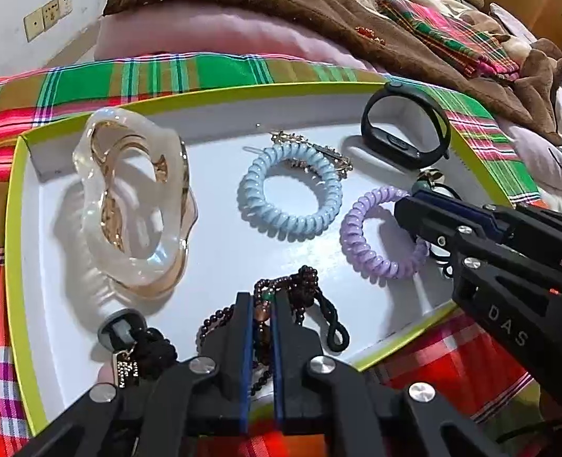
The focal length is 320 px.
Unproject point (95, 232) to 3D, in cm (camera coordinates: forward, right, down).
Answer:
(10.3, -6.7, 0.2)

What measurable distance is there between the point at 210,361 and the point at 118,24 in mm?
421

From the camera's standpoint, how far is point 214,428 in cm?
6.3

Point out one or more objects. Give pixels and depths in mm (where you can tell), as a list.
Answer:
- small tag [126, 370]: 100 mm
- white tray [223, 256]: 149 mm
- dark bead bracelet [290, 293]

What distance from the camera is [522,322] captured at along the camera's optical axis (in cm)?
8.3

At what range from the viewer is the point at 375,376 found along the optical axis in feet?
0.45

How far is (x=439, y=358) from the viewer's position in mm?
149

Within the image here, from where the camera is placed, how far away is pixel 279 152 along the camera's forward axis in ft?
0.58

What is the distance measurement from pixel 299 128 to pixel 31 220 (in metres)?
0.17

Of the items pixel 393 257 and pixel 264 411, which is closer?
pixel 264 411

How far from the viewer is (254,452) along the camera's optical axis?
0.11 meters

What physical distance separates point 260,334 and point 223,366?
4.0 centimetres

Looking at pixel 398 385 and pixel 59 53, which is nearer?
pixel 398 385

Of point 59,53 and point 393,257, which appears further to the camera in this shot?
point 59,53

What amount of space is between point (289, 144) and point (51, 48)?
1.14 metres

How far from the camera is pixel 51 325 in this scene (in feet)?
0.36

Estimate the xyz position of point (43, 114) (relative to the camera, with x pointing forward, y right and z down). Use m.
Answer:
(0.165, -0.160, -0.077)

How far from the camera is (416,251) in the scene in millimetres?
172
